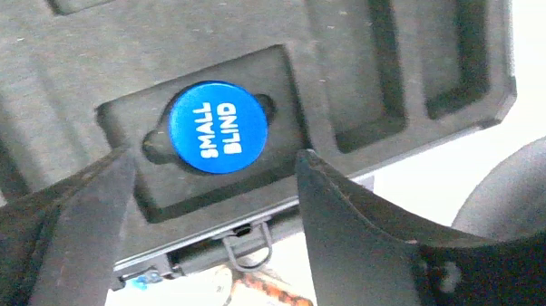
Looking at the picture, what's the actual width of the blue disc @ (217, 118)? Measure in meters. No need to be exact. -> The blue disc @ (217, 118): about 0.05 meters.
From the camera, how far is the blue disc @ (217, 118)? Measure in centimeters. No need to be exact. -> It's about 19 centimeters away.
